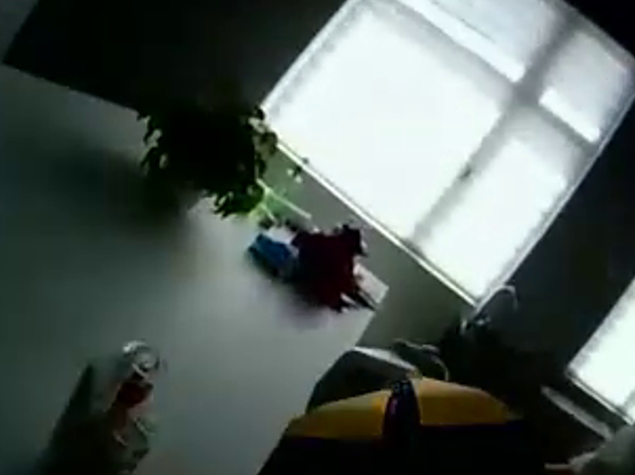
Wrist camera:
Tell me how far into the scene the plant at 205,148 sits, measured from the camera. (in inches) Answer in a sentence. Measured from the camera, the plant at 205,148 is 41.5 in away.
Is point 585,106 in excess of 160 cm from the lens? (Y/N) Y.
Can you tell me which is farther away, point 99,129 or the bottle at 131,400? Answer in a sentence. Checking point 99,129 against the bottle at 131,400, the farther from the camera turns out to be point 99,129.
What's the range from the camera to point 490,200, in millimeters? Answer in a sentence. Relative to the camera, point 490,200 sits at a depth of 2451 mm.
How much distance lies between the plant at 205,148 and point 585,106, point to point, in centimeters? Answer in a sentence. Measured point to point, the plant at 205,148 and point 585,106 are 230.2 cm apart.
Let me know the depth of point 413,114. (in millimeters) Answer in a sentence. From where the picture was taken, point 413,114 is about 2517 mm away.
